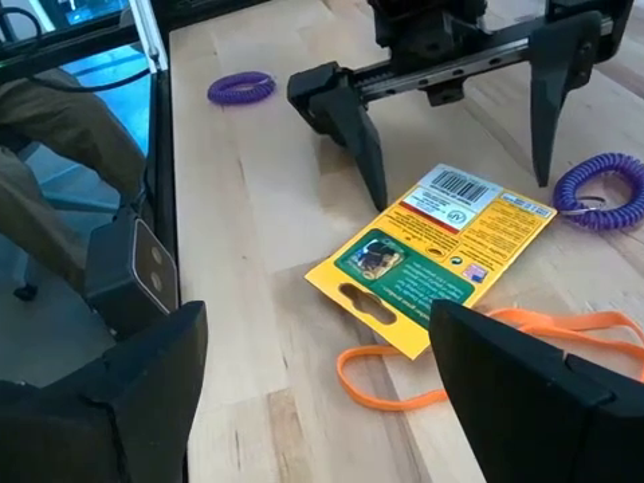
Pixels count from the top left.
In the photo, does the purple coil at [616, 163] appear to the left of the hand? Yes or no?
no

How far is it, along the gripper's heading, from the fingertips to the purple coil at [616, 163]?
The purple coil at [616, 163]: 140 mm.

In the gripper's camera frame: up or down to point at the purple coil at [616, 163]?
Move up in the image.

